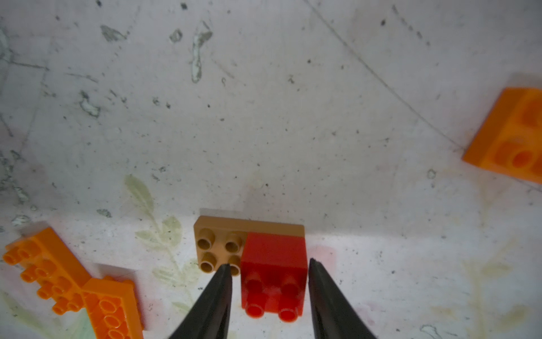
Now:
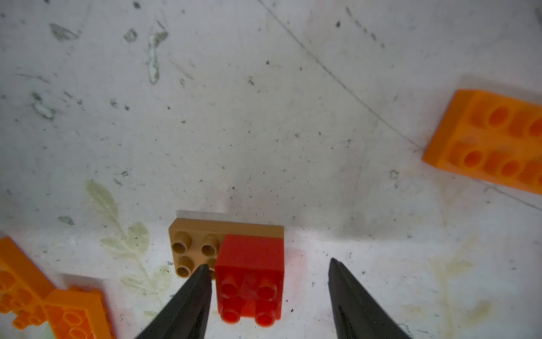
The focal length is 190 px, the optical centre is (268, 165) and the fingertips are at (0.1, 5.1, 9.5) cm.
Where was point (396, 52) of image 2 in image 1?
[441, 50]
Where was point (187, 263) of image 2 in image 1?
[210, 259]
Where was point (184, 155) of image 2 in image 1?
[221, 152]
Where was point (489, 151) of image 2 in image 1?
[538, 151]
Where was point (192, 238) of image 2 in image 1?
[215, 235]
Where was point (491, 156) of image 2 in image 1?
[541, 156]
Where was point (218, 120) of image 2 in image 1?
[256, 118]
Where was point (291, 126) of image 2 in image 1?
[329, 124]
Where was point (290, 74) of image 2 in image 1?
[331, 72]
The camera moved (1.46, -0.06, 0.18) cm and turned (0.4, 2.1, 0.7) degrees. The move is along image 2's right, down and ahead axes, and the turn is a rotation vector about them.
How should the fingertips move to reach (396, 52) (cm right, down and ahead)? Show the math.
Same point in image 1: (441, 50)
Lens distortion: small
Corrected for the turn = (441, 50) rotated by (-0.4, -2.1, -0.7) degrees = (427, 53)
Shift in x = 427 - 396 = 31 px
Pixels from centre = 427 - 268 = 159 px
Depth = (focal length * move right - pixels from centre * move ahead) / shift = (190 * 1.46 - 159 * 0.18) / 31 = (277.4 - 28.62) / 31 = 248.78 / 31 = 8.0 cm
Right of the camera ≈ 5.4 cm
Down from the camera ≈ -4.5 cm
Offset = (right, down, depth) - fingertips = (5.4, -4.5, 8.0) - (0.1, 5.1, 9.5) = (5.3, -9.6, -1.5) cm
Between the fingers? no
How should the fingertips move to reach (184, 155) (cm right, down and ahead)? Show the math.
Same point in image 1: (221, 152)
Lens distortion: small
Corrected for the turn = (221, 152) rotated by (-0.4, -2.1, -0.7) degrees = (213, 154)
Shift in x = 213 - 184 = 29 px
Pixels from centre = 213 - 268 = -55 px
Depth = (focal length * move right - pixels from centre * move ahead) / shift = (190 * 1.46 - (-55) * 0.18) / 29 = (277.4 - (-9.9)) / 29 = 287.3 / 29 = 9.9 cm
Right of the camera = (x - centre x) * depth / focal length = (184 - 268) * 9.9 / 190 = -4.4 cm
Down from the camera = (y - centre y) * depth / focal length = (155 - 165) * 9.9 / 190 = -0.5 cm
Offset = (right, down, depth) - fingertips = (-4.4, -0.5, 9.9) - (0.1, 5.1, 9.5) = (-4.5, -5.6, 0.4) cm
Between the fingers? no
